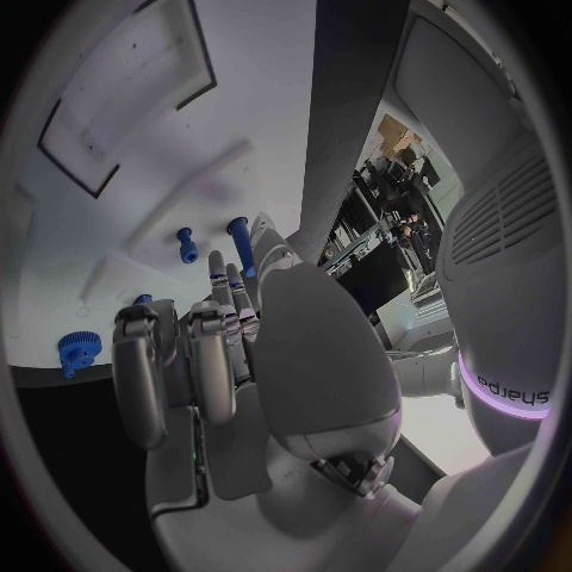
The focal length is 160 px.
What is the true 3D distance from pixel x=241, y=223 to pixel x=274, y=116? 79 millimeters
What distance separates pixel x=324, y=117 from pixel x=315, y=135? 16 millimeters
Pixel x=241, y=223 is how far from the camera? 141 millimeters
What's the spatial distance between pixel x=249, y=107 and pixel x=140, y=244? 108 millimeters
